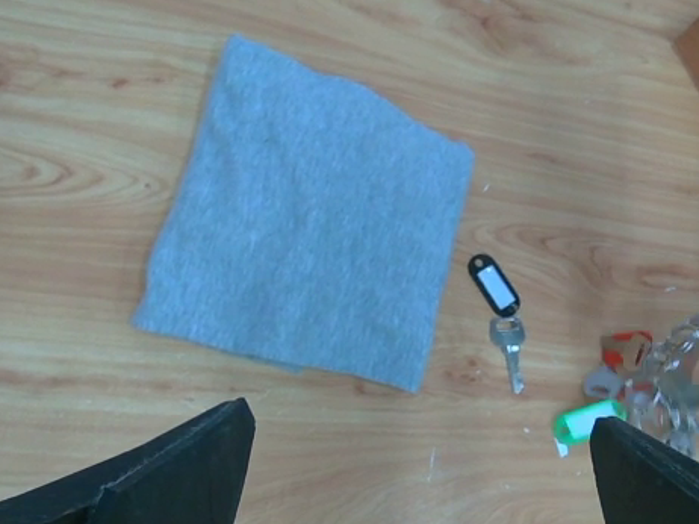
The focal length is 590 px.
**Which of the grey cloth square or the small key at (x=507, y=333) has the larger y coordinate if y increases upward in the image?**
The grey cloth square

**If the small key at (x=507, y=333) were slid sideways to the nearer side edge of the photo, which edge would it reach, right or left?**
Right

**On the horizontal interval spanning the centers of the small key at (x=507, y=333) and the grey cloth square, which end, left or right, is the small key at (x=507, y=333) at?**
Right

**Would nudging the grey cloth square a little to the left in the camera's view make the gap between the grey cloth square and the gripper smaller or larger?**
Larger

